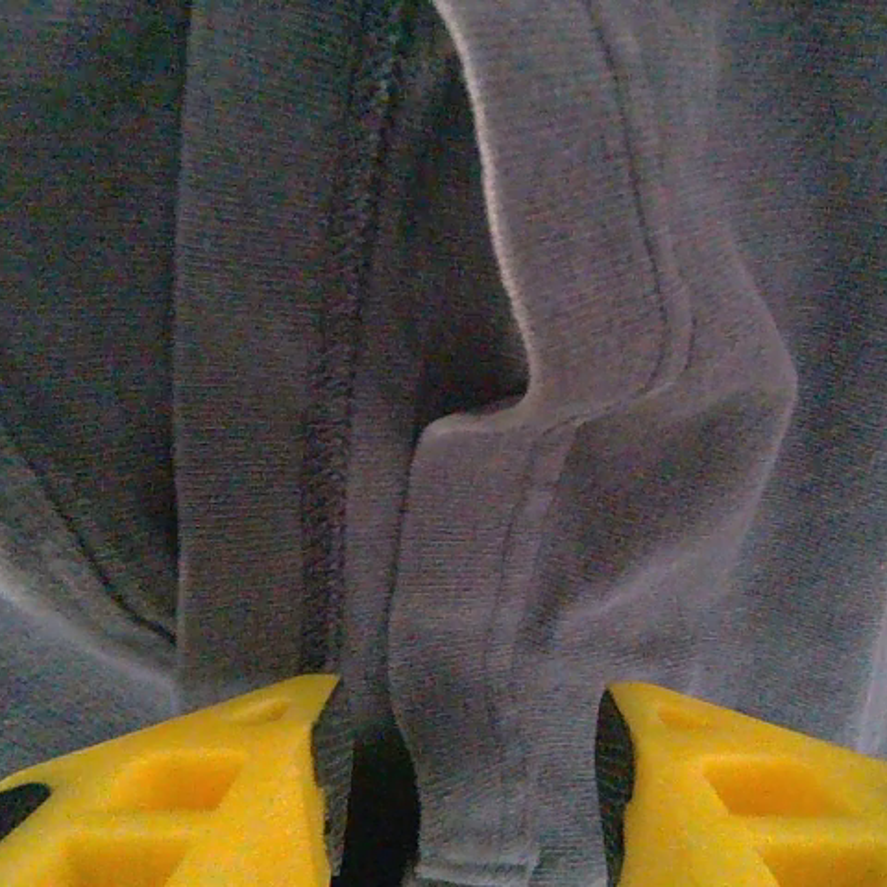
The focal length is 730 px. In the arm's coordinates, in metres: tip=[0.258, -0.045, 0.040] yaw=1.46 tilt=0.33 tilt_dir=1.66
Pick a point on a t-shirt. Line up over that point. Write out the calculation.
T-shirt: pixel (499, 610)
Going straight down, the gripper lands at: (443, 649)
Gap right in the image ~ 0.010 m
Gap up in the image ~ 0.003 m
Image right, in the arm's axes = (cos(yaw), sin(yaw)) = (cos(1.46), sin(1.46)) = (0.111, 0.994)
Image up, in the arm's axes = (-sin(yaw), cos(yaw)) = (-0.994, 0.111)
Move = gap right * image right + gap up * image up = 0.010 * (0.111, 0.994) + 0.003 * (-0.994, 0.111) = (-0.002, 0.010) m
Goal = tip + move = (0.258, -0.045) + (-0.002, 0.010) = (0.256, -0.035) m
Length of the move = sqrt((-0.002)**2 + 0.010**2) = 0.010 m
Lined up before moving (within 0.02 m)? 0.010 < 0.02, so yes
